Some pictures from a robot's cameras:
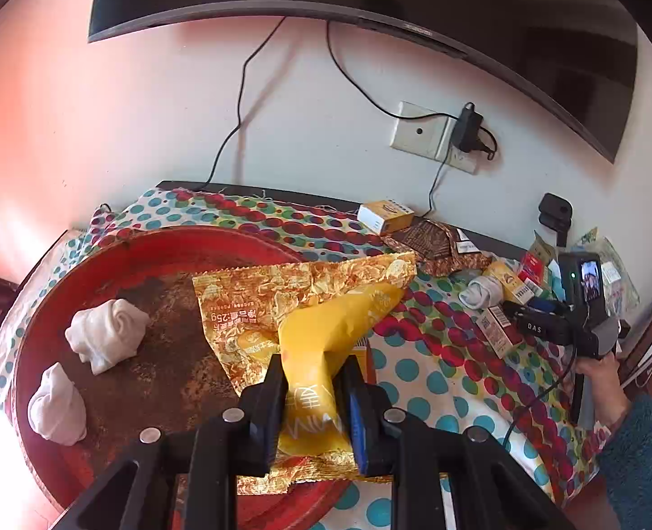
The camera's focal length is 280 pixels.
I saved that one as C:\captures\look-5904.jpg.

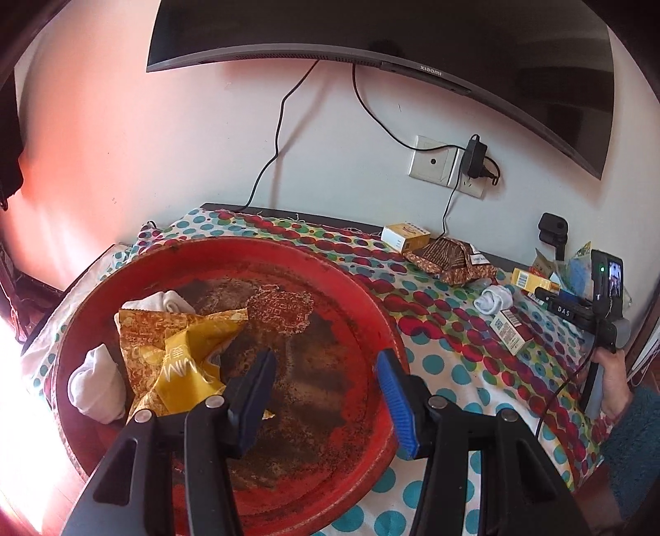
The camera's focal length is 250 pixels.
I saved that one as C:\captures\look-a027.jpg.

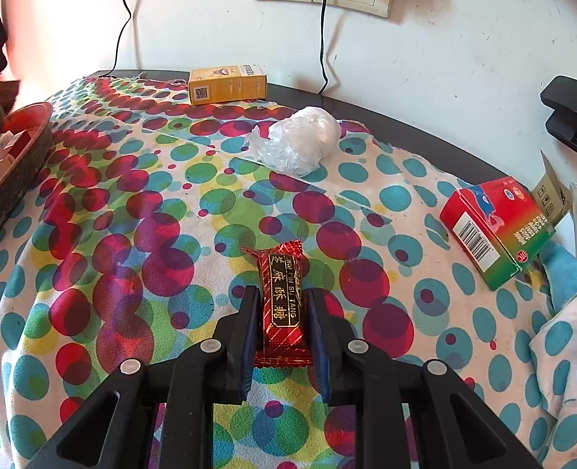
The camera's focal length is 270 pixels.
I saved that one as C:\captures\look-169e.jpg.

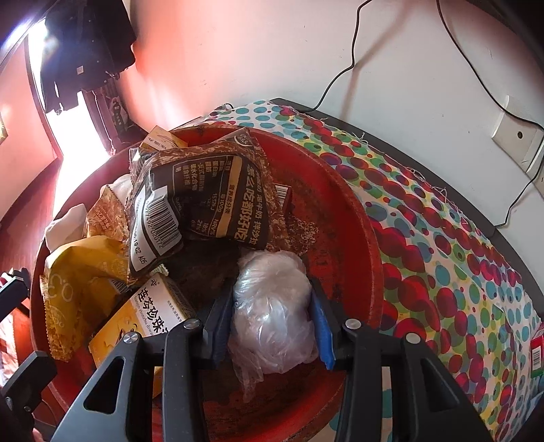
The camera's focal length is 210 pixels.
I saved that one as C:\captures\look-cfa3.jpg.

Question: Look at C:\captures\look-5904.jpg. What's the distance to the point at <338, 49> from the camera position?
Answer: It's about 32.7 centimeters away.

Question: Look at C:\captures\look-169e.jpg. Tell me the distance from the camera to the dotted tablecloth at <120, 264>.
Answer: Depth: 13.1 centimeters.

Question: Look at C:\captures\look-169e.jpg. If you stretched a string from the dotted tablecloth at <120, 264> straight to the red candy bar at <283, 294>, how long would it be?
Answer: About 9.8 centimeters, straight-line.

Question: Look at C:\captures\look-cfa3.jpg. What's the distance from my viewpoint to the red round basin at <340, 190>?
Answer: Looks like 16.3 centimeters.

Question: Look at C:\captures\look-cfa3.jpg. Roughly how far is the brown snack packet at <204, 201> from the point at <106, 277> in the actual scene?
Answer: The distance is about 9.2 centimeters.

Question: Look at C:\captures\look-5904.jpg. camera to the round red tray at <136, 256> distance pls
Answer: 26.2 centimeters from the camera.

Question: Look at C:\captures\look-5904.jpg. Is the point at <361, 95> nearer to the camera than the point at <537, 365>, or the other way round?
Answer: That's the point at <537, 365>.

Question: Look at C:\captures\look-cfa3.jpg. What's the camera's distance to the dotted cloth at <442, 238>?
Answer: Depth: 18.4 centimeters.

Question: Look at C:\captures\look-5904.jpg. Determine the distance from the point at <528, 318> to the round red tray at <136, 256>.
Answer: Just about 47.1 centimeters.

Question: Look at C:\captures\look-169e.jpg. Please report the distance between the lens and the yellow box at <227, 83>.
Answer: Depth: 24.6 centimeters.

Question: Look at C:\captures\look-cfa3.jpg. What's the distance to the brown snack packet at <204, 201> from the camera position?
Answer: Maybe 11.4 centimeters.

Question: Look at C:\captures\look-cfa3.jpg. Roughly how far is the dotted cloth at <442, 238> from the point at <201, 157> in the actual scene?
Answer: Close to 25.4 centimeters.

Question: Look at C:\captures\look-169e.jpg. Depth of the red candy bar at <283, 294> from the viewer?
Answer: I'd say 11.1 centimeters.

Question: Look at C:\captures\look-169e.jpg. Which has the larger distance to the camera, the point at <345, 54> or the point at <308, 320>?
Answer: It would be the point at <345, 54>.

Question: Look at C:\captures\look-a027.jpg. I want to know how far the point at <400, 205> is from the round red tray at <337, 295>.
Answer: About 28.1 centimeters.

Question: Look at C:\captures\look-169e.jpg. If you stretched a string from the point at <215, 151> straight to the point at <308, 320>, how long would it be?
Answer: That's roughly 15.5 centimeters.

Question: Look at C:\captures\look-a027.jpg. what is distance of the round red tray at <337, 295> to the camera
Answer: About 28.7 centimeters from the camera.

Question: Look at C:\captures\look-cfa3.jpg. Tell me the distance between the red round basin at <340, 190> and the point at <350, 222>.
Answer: Around 2.7 centimeters, point to point.

